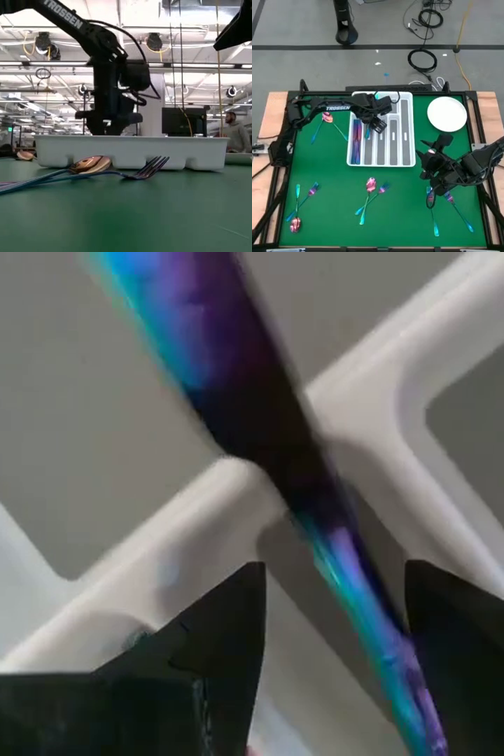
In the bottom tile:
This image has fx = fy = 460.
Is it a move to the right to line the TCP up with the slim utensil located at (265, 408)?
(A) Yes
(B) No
B
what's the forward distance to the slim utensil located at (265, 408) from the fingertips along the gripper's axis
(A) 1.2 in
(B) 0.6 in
B
